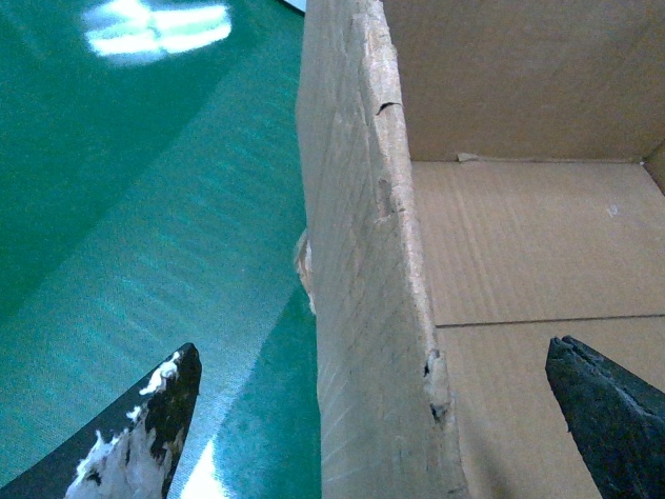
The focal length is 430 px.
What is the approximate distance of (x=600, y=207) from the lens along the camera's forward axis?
350mm

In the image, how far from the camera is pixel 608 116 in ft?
1.091

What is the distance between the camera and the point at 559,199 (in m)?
0.349

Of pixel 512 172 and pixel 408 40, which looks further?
pixel 512 172

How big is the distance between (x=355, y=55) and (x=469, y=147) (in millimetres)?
265

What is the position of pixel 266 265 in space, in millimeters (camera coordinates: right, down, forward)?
(-47, 12, 308)

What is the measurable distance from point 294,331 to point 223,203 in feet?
0.391

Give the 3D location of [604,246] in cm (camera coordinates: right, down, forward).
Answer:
(21.5, -0.2, 32.9)

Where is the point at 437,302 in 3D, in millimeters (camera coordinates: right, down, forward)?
(66, 34, 265)

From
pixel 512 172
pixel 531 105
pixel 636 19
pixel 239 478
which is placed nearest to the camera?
pixel 239 478

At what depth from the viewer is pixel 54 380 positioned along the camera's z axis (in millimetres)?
254

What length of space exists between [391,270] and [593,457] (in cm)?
5.8

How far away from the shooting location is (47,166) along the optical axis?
33.9 centimetres

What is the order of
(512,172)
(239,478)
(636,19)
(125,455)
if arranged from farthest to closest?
1. (512,172)
2. (636,19)
3. (239,478)
4. (125,455)

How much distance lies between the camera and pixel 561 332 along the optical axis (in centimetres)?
28.4

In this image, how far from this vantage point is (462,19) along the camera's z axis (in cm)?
25.5

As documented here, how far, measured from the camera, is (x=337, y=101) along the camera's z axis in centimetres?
13.2

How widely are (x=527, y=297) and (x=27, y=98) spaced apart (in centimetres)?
44.3

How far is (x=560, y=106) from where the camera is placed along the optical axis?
0.321 m

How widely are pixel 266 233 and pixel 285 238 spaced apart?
0.015m

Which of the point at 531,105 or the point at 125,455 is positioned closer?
the point at 125,455

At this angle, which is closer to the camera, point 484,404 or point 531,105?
point 484,404

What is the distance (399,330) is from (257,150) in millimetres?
312
